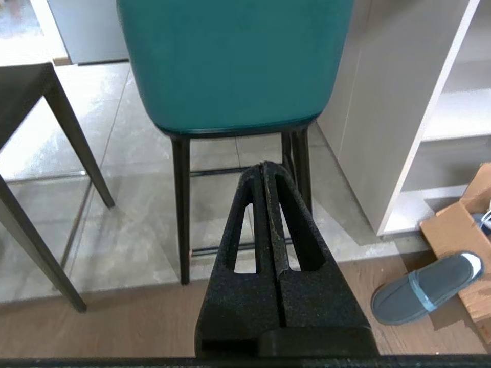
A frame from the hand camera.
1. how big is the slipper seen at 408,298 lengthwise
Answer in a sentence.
The maximum extent of the slipper seen at 408,298 is roughly 29.1 cm.
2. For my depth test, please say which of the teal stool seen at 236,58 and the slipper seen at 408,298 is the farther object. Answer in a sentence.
Checking the teal stool seen at 236,58 against the slipper seen at 408,298, the farther from the camera turns out to be the slipper.
